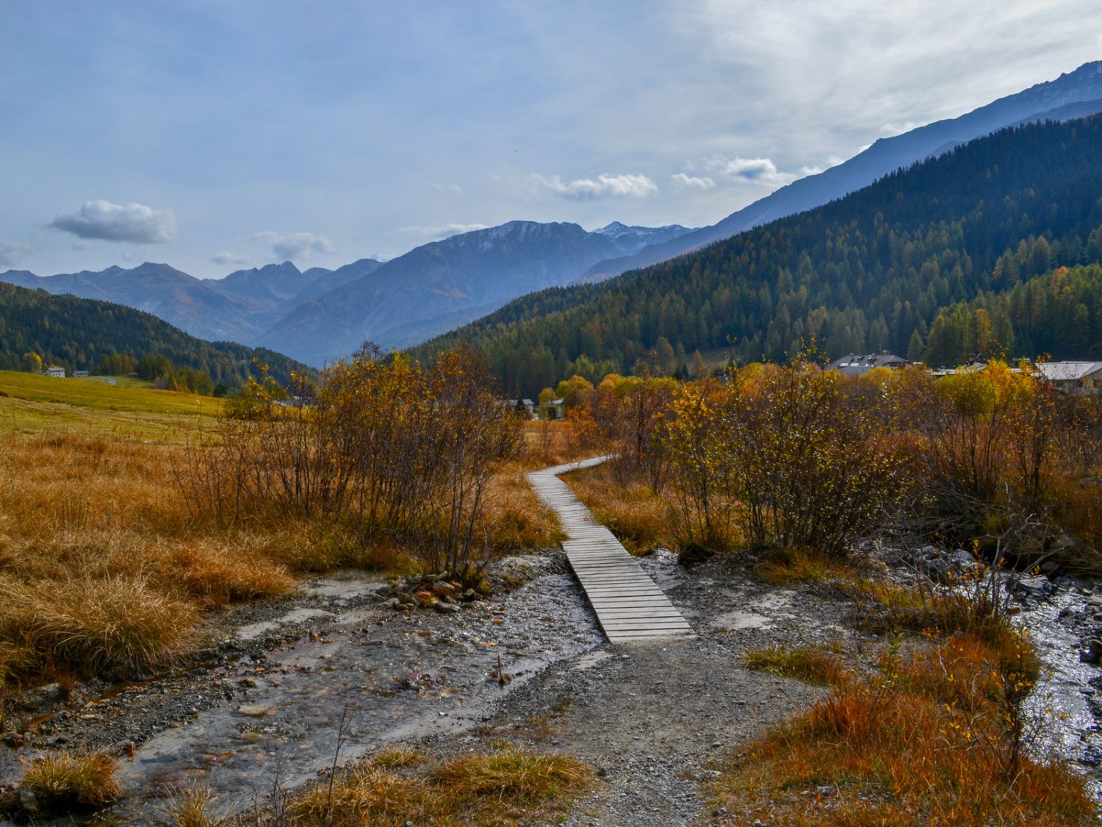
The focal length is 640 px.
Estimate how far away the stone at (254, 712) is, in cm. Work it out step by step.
Edge pixels: (236, 711), (275, 712)
True span ≈ 36.7 cm
Apparent span = √((275 - 236)² + (712 - 711)²) = 39 px
Distance = focal length · true span / apparent span = 640 · 36.7 / 39 = 602.3 cm
